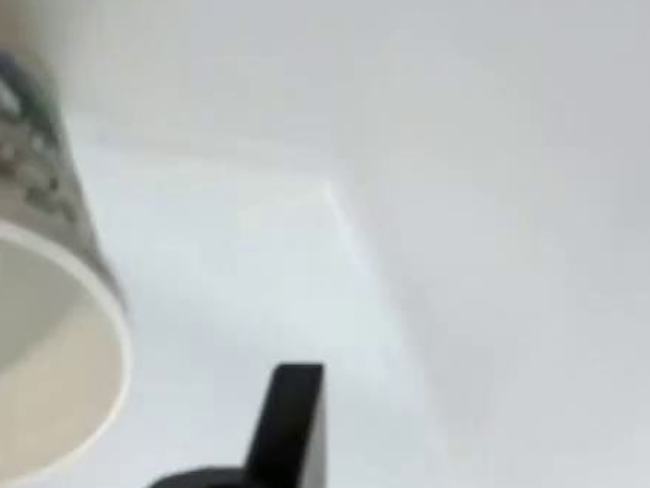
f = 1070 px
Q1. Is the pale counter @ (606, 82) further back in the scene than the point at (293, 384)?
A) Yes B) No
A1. A

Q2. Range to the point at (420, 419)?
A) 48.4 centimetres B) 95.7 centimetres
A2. A

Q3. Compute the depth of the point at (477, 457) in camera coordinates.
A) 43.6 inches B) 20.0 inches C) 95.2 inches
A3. B

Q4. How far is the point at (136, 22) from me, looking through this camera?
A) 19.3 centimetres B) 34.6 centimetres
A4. B

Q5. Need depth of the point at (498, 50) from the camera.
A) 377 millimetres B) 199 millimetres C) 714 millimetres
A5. A

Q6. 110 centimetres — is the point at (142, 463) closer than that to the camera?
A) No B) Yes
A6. B

